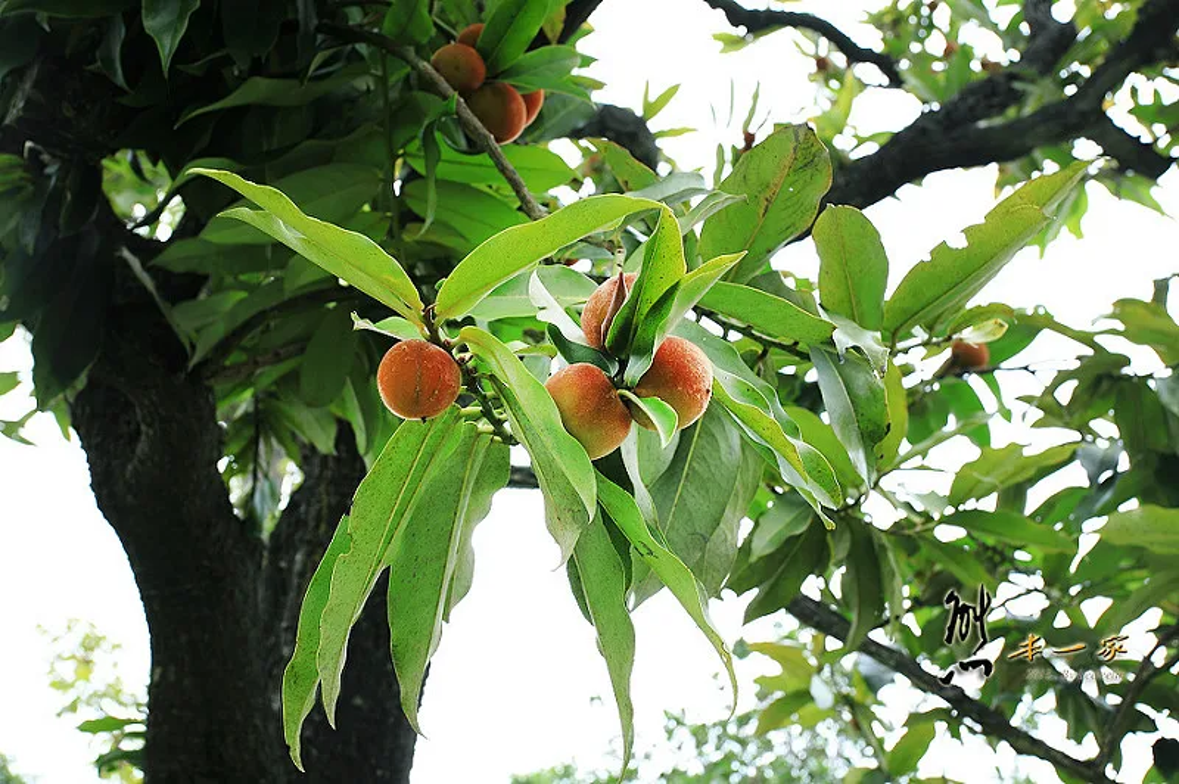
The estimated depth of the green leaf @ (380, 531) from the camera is 1.074 m.
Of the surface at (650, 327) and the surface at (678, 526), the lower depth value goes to the surface at (650, 327).
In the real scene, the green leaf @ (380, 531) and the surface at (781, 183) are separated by 0.425 m, point to point.
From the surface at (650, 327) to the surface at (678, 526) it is 0.221 m.
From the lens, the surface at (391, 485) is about 1.082 m away.
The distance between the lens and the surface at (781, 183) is 1.266 m.
